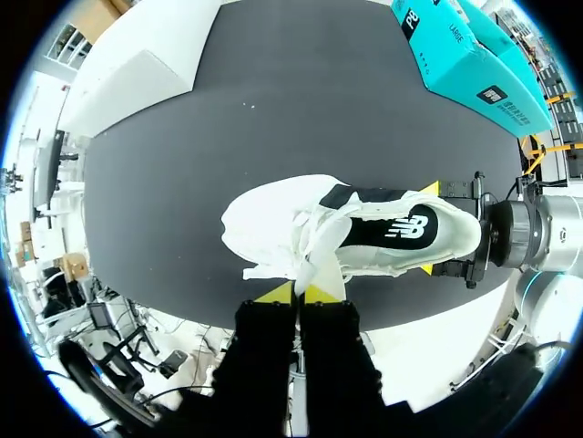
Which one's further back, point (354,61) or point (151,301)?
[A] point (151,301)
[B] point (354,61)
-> [A] point (151,301)
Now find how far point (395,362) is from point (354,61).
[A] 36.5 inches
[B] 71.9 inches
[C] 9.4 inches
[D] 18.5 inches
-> [B] 71.9 inches
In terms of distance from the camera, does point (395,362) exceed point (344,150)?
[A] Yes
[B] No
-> [A] Yes
